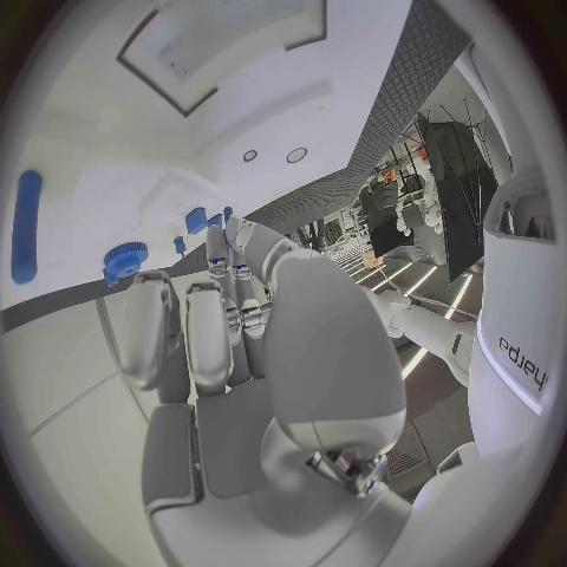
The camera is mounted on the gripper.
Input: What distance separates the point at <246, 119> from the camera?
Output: Roughly 8.1 centimeters
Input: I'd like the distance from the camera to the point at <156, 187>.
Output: Roughly 9.4 centimeters
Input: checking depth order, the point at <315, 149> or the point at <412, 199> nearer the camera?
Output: The point at <315, 149>
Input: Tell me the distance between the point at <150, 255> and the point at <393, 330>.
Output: Roughly 60.1 centimeters
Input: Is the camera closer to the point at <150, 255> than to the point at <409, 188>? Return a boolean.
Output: True
